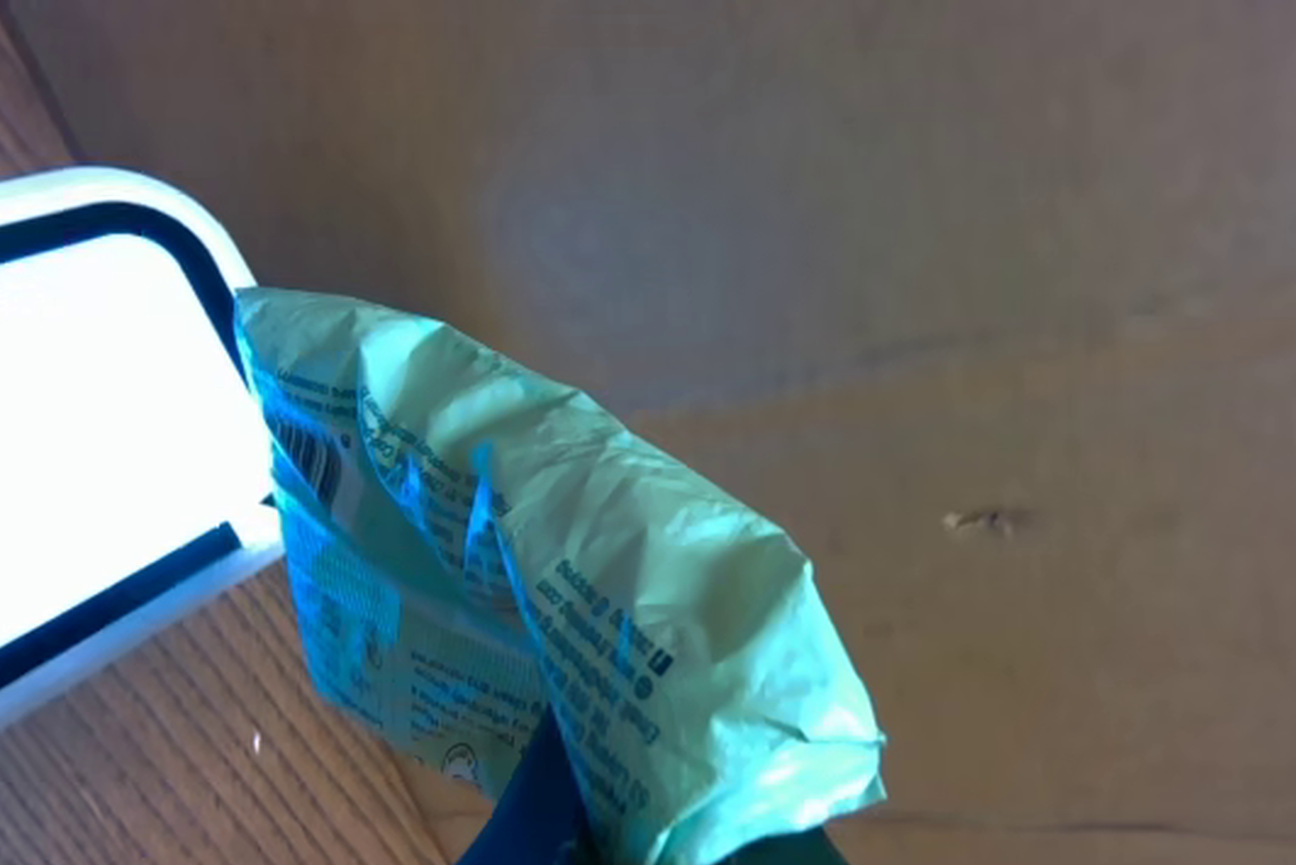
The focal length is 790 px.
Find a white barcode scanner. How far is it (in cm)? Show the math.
Location: (88, 439)
Opposite edges: (93, 169), (93, 668)
Apparent size = 668 - 169 = 499 px
Physical size: about 9.6 cm
Depth = focal length * physical size / apparent size = 790 * 9.6 / 499 = 15.2 cm
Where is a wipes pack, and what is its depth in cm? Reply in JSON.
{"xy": [532, 571], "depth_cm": 8.0}
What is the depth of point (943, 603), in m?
0.200
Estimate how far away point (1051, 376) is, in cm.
17.2
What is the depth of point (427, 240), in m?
0.213
